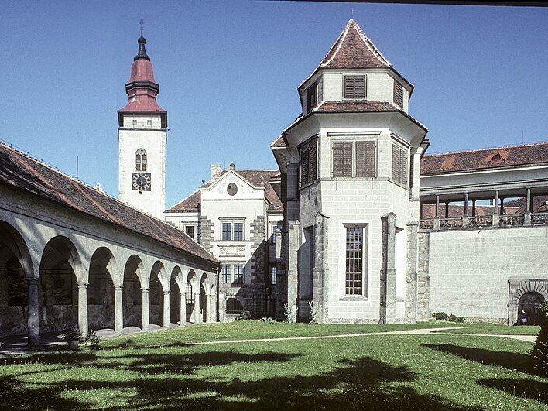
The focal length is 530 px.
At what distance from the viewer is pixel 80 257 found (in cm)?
2188

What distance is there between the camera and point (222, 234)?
51.2 metres

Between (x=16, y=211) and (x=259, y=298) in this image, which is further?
(x=259, y=298)

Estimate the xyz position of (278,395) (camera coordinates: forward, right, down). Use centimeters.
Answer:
(899, 7, 320)

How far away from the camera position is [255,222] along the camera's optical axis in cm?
5083

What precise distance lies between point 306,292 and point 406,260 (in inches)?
246

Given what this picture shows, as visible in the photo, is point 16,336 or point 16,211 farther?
point 16,336

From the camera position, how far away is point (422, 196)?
45.3 m

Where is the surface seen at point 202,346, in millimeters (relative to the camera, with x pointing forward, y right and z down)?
(17627, -2364, 4650)

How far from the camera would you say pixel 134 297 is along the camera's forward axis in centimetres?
3893

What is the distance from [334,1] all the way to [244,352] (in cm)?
1261

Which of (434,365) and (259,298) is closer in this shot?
(434,365)

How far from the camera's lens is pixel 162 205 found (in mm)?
60745

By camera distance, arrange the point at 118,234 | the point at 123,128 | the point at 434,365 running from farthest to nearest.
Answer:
the point at 123,128
the point at 118,234
the point at 434,365

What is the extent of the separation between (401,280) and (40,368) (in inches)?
895

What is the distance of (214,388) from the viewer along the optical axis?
31.3 feet

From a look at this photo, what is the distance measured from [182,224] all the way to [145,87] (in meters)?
19.6

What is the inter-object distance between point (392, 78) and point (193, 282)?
20939mm

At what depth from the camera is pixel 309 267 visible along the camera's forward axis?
102ft

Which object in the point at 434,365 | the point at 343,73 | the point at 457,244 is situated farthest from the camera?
the point at 457,244

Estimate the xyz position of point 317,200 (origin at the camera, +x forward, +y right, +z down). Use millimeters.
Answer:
(29816, 2433, -259)

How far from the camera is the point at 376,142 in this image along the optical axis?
96.4ft

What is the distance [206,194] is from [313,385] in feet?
139
